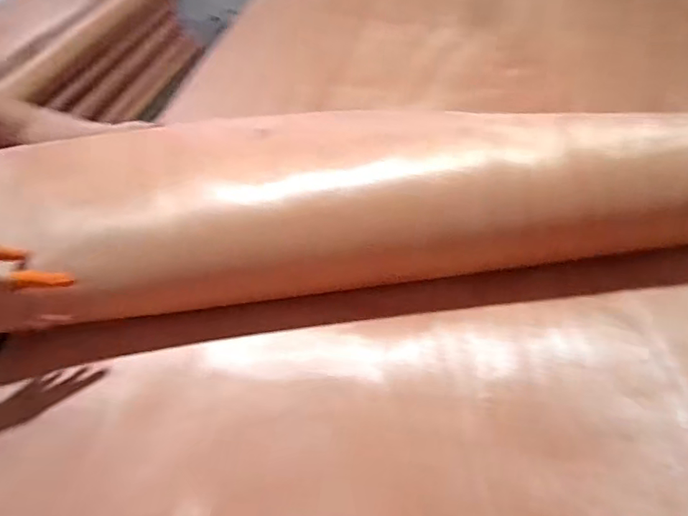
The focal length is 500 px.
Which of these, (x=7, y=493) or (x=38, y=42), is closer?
(x=7, y=493)

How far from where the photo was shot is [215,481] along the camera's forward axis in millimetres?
601

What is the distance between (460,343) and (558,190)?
0.789 feet

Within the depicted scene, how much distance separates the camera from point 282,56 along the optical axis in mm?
1257

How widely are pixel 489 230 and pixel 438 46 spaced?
739 millimetres

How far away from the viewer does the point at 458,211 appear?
2.191ft

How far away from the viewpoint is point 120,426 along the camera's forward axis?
67.1cm

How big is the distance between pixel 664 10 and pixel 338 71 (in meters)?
0.821

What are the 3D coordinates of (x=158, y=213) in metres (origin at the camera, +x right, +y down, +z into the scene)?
(-0.236, -0.053, 0.717)

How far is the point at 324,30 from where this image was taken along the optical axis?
4.349 feet

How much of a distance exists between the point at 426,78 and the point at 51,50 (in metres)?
1.309

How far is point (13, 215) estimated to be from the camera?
0.760 meters

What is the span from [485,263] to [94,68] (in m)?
1.767

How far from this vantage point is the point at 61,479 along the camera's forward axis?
640 mm

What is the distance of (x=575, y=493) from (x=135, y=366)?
0.599 meters

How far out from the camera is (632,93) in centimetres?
100.3

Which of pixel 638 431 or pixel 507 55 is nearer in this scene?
pixel 638 431

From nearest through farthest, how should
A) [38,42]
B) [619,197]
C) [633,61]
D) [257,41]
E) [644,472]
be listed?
[644,472]
[619,197]
[633,61]
[257,41]
[38,42]

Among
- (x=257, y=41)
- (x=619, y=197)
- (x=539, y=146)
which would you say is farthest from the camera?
(x=257, y=41)

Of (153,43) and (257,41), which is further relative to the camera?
(153,43)

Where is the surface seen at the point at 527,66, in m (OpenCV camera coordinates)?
(0.426, -0.433, 1.140)

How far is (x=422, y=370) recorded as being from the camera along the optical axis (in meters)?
0.648

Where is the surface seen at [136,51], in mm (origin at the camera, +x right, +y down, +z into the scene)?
(-751, -760, 2125)
